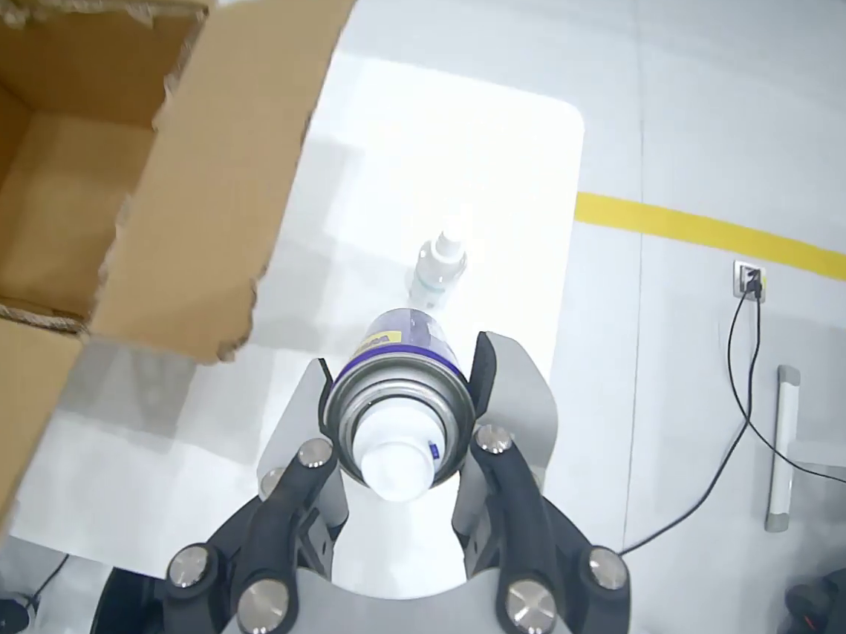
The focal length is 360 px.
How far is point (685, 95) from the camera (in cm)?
127.0
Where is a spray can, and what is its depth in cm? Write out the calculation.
Location: (399, 410)
Edge pixels: (332, 434), (463, 377)
Size in the image = sqrt((463 - 332)^2 + (434 - 377)^2) = 143 px
Actual size ≈ 3.9 cm
Depth = focal length * actual size / size in the image = 360 * 3.9 / 143 = 9.8 cm
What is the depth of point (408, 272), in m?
0.385
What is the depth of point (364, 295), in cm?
37.8
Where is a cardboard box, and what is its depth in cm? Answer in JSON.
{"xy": [129, 126], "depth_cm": 36.7}
